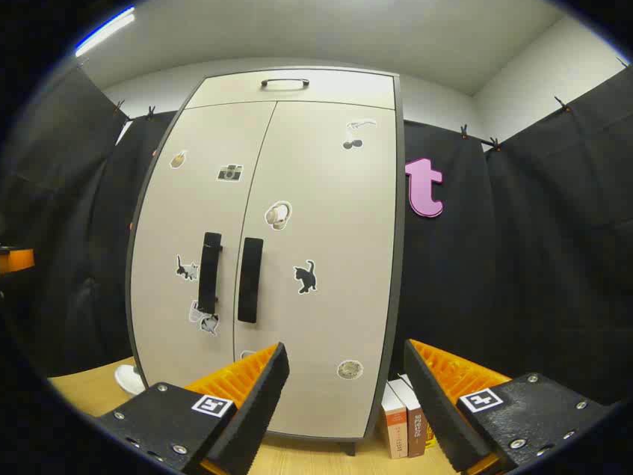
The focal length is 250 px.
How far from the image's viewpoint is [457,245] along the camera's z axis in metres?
0.976

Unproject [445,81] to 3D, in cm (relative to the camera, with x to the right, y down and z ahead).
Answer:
(127.6, -185.0, 171.6)

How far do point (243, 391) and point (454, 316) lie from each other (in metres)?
1.104

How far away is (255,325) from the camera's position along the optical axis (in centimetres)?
38.6

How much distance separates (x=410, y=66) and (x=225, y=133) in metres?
2.311

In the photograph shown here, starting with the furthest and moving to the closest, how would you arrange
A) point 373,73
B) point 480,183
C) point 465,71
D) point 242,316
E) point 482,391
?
point 465,71, point 480,183, point 373,73, point 242,316, point 482,391

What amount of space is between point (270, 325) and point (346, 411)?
246mm

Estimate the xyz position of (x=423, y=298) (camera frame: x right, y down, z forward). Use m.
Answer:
(0.458, 0.302, 0.933)

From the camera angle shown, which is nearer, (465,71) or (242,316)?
(242,316)

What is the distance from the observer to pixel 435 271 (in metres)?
0.955

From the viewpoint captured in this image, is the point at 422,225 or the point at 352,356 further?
the point at 422,225

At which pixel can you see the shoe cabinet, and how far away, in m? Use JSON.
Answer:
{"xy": [270, 260], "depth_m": 0.403}

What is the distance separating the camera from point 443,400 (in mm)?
73

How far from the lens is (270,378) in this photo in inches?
4.54

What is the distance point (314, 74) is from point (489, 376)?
699mm

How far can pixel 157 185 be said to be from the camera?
1.497ft

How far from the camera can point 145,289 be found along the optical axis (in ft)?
1.376

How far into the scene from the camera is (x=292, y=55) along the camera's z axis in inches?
69.83
